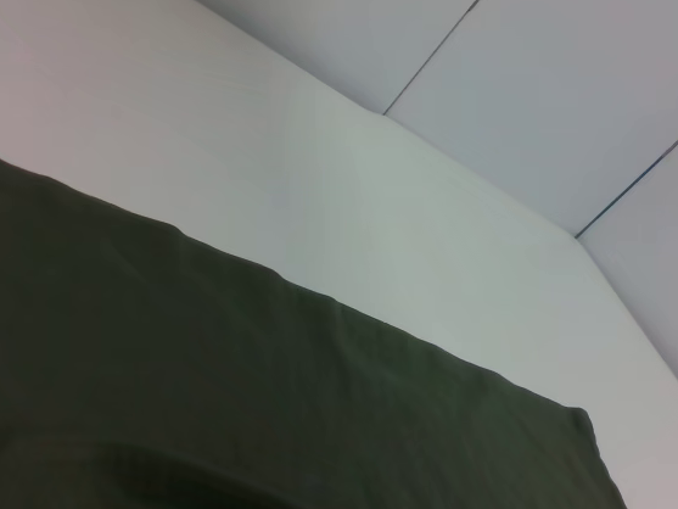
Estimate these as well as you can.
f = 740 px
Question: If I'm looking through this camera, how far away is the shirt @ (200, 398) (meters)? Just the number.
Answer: 0.341

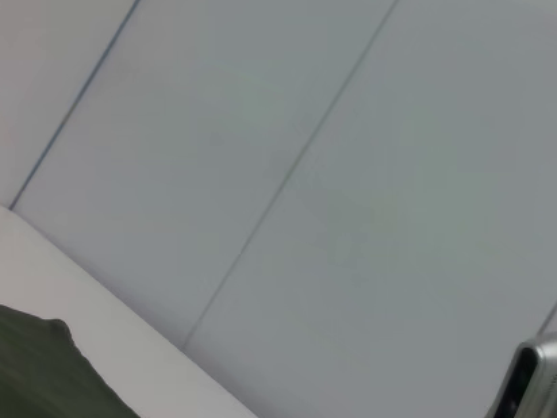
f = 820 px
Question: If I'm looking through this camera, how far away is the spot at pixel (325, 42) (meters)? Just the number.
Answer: 1.130

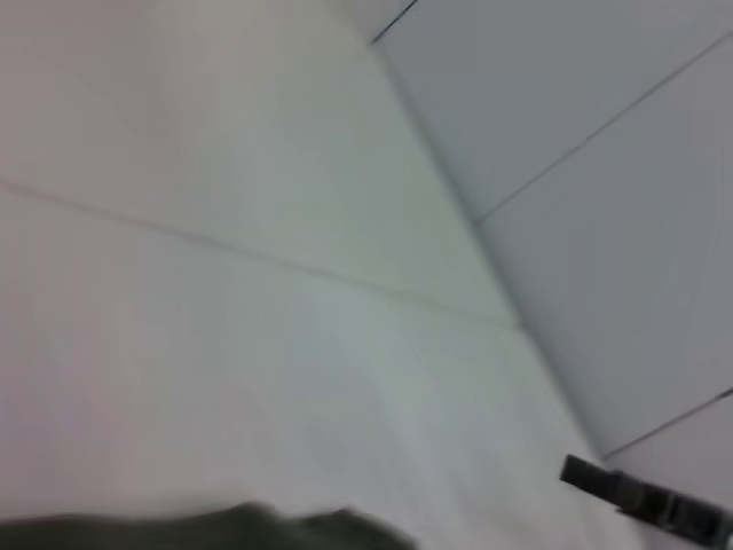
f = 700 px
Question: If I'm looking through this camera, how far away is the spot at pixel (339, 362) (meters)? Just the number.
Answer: 0.549

